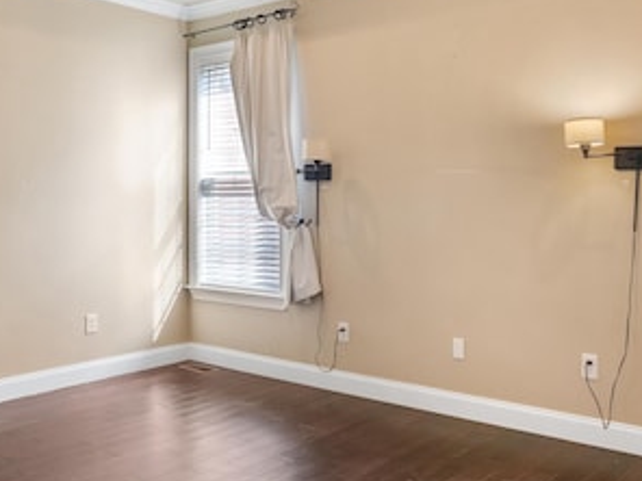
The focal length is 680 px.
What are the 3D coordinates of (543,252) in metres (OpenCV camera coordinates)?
(1.26, 0.07, 3.74)

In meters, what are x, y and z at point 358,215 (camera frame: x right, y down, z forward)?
(0.27, -0.17, 4.61)

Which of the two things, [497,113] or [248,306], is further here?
[248,306]

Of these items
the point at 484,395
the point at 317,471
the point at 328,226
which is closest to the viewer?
the point at 317,471

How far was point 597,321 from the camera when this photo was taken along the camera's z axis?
3.54 m

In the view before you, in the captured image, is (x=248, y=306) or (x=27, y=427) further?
(x=248, y=306)

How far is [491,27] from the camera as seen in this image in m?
3.90

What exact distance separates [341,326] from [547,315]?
151 cm

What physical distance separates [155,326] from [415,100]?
2.81 metres

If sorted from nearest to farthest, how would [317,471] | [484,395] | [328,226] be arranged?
[317,471] → [484,395] → [328,226]

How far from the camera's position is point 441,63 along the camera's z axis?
13.6ft

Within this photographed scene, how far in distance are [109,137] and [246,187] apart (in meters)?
1.08

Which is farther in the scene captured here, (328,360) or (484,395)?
(328,360)

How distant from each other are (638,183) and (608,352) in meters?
0.91

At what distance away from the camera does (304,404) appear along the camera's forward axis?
175 inches

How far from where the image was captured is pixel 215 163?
5560 mm

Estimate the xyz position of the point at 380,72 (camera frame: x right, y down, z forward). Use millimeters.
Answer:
(403, -1115, 4433)

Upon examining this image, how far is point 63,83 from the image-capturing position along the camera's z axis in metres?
4.90

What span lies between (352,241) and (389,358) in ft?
2.72

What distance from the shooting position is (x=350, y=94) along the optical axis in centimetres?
461

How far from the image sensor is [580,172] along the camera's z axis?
141 inches

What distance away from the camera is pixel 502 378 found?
12.9ft

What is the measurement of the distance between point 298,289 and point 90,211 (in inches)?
65.5
